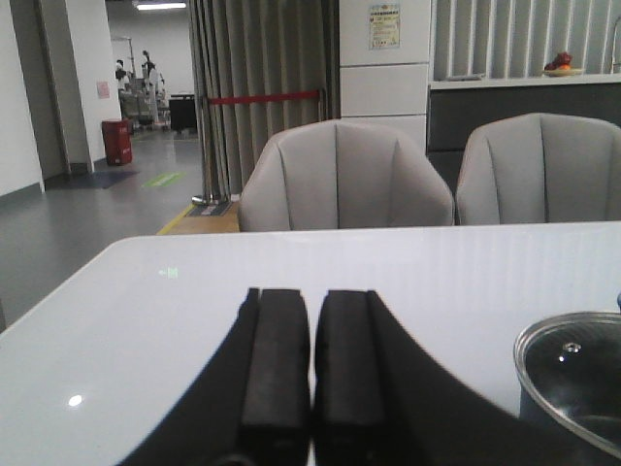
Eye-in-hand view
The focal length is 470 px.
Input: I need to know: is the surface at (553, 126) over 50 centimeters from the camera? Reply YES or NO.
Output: YES
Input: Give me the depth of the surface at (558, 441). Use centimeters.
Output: 6.8 centimeters
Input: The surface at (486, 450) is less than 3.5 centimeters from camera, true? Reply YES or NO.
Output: NO
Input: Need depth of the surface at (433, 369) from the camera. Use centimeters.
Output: 8.4 centimeters
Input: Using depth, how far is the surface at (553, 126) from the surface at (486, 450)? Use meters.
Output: 1.252 meters
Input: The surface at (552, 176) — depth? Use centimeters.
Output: 114.6 centimeters
